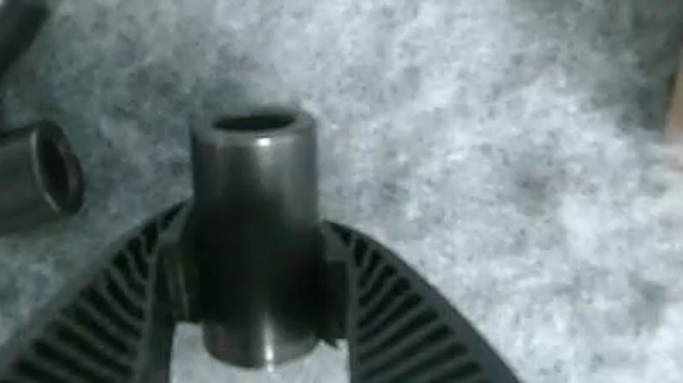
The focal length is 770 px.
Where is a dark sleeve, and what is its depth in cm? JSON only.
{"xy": [252, 181], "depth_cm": 10.8}
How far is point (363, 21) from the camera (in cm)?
13.8
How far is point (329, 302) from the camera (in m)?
0.11
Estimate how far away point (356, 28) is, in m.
0.14
